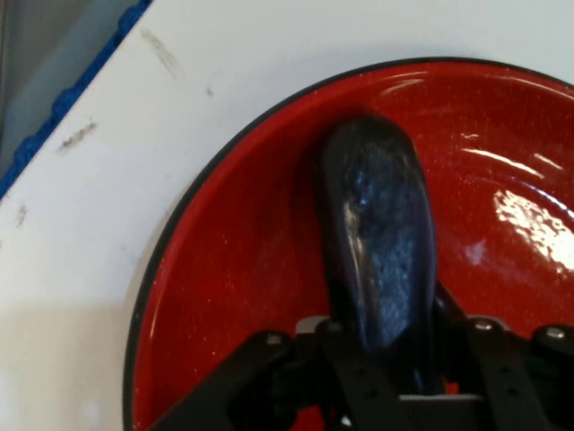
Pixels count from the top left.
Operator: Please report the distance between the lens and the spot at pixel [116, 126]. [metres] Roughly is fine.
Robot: 0.24 metres.
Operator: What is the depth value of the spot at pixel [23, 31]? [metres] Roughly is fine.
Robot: 0.45 metres.
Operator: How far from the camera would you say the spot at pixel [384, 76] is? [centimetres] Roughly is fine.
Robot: 22 centimetres.
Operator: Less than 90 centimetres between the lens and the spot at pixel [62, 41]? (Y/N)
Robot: Y.
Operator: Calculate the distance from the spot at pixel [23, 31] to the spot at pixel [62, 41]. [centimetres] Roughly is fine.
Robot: 3 centimetres.
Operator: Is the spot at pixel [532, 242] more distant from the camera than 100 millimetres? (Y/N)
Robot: Y.
